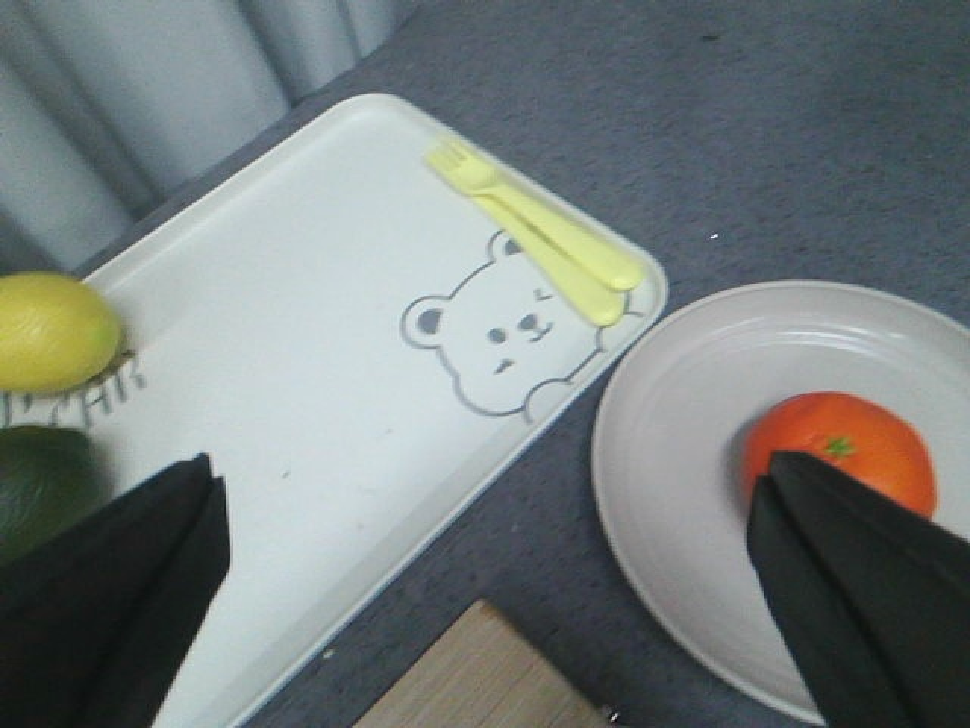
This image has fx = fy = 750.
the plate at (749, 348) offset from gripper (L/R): right: 0.131 m
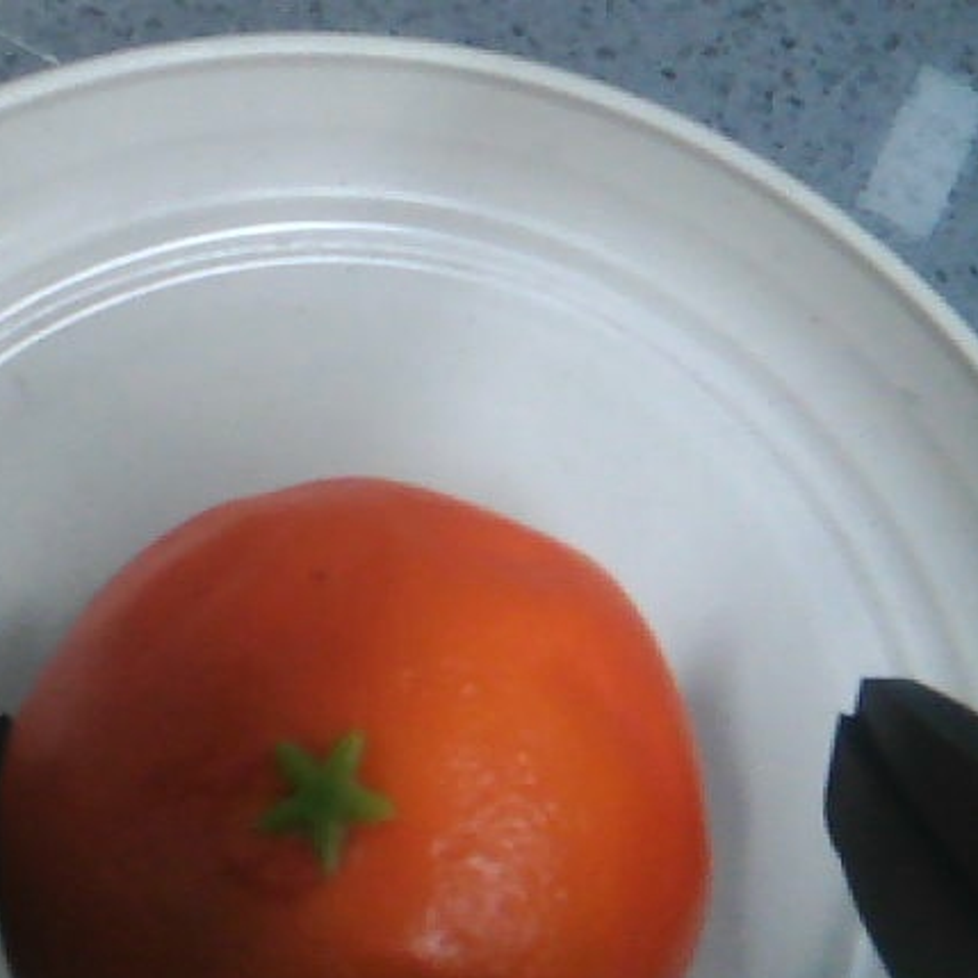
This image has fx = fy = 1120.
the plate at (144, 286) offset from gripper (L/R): left: 0.036 m
